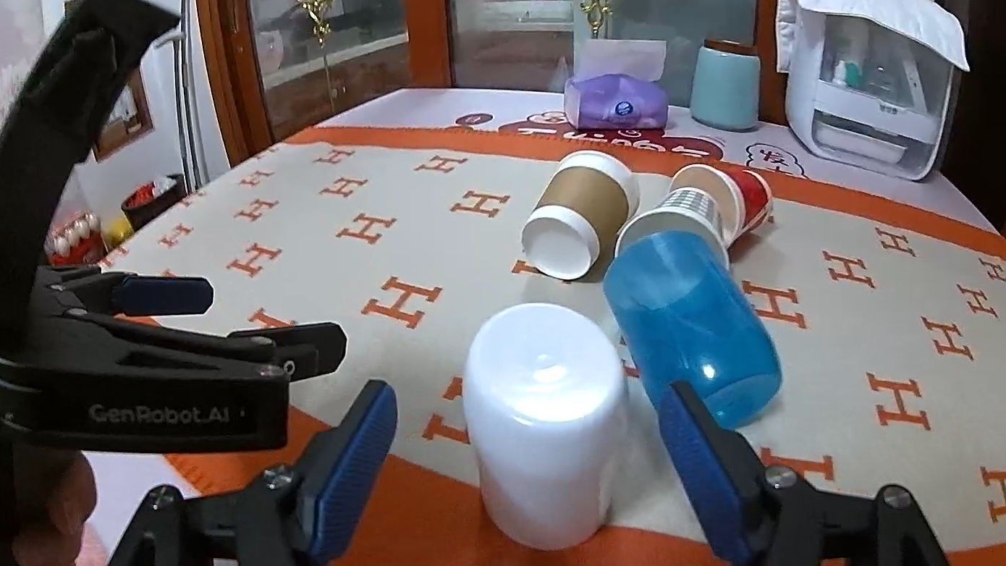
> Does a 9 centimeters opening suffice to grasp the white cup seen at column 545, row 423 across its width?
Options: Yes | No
Yes
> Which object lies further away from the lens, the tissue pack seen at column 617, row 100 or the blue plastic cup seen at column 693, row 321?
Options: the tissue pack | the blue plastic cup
the tissue pack
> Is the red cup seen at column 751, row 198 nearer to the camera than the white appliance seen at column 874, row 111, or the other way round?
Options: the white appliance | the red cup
the red cup
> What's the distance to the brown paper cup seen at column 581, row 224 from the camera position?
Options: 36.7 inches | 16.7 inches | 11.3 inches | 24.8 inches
11.3 inches
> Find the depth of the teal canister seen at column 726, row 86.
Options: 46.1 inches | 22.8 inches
22.8 inches
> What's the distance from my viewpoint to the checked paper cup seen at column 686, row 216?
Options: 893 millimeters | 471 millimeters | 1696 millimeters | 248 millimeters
248 millimeters
